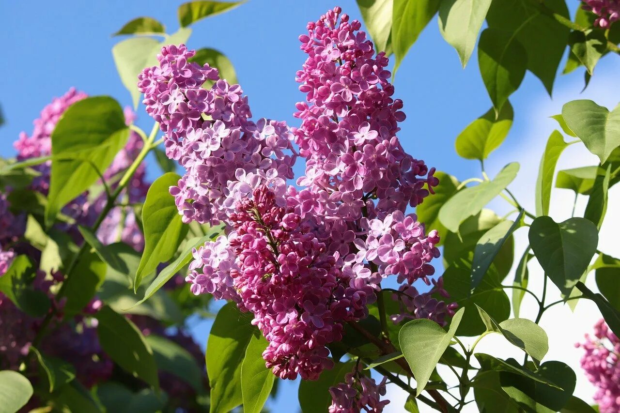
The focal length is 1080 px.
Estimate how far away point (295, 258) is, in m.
0.35
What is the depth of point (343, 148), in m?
0.38
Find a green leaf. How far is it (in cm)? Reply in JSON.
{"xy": [84, 148], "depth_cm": 61.4}
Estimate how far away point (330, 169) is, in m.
0.38
